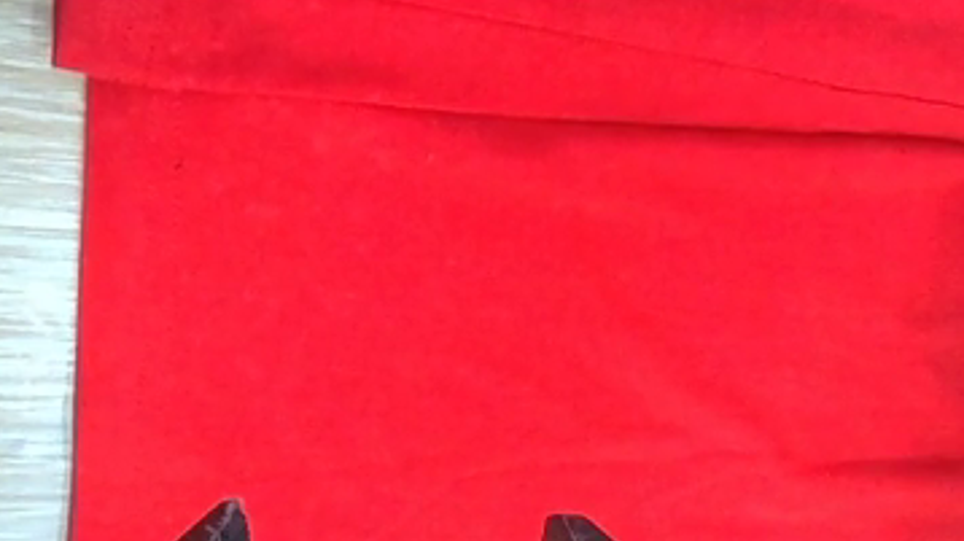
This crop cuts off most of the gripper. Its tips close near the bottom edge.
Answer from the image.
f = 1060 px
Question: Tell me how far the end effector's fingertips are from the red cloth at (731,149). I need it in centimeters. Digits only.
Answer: 19.7

